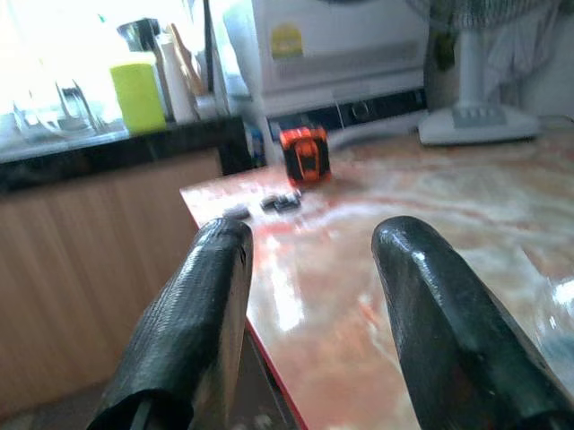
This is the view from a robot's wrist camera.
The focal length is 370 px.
The z-distance from the camera to point <239, 216> is 55.6 centimetres.
Relative to the camera, point <92, 162> sits at a depth of 95.8 centimetres.
Comparing point <311, 383> and point <159, 156>, the more distant object is point <159, 156>.
Seen from the camera, point <166, 141> lies at a depth of 100.5 centimetres.
The camera's distance to point <183, 75> is greater than its distance to point <327, 311> by 71.7 centimetres.
The direct distance between point <183, 75> and point <327, 311> works out to 92.7 centimetres.
As the crow flies, point <239, 216> to point <159, 156> is 56.4 centimetres.
